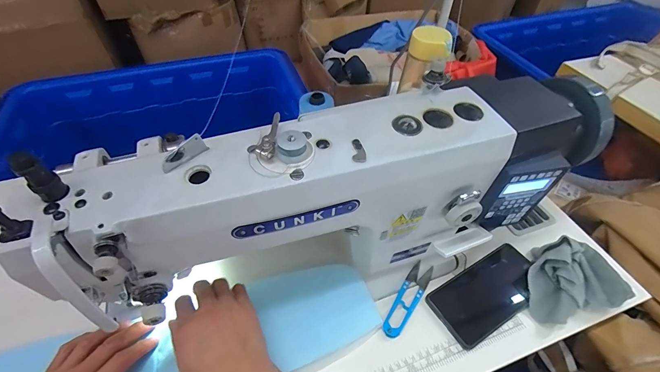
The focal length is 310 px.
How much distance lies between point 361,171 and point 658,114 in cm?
85.5

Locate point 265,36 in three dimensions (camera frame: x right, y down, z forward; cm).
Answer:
(-45.4, -104.7, 220.6)

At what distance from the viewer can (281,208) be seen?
0.876 ft

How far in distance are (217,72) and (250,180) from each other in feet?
3.355

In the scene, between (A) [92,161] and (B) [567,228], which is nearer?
(A) [92,161]

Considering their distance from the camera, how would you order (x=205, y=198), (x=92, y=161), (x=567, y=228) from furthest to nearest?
(x=567, y=228)
(x=92, y=161)
(x=205, y=198)

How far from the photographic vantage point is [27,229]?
0.717 feet

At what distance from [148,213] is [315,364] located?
0.258 m

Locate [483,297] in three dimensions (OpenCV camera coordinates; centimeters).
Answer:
(22.9, 16.6, 47.0)

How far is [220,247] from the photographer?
27.6cm

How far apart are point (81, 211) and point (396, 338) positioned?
354 millimetres

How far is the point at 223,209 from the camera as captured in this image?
0.250 m

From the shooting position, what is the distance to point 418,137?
0.304m

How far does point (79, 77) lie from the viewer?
3.150ft

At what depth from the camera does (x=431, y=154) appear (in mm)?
292

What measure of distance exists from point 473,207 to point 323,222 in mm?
166

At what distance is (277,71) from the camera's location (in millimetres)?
1217

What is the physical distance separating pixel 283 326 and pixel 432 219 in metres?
0.226

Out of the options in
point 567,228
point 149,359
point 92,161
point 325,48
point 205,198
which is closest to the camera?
point 205,198

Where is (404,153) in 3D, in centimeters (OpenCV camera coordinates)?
(6.8, -3.0, 28.8)

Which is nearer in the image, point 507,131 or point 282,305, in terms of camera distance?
point 507,131

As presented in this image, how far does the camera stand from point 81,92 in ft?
3.253

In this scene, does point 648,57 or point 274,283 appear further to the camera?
point 648,57
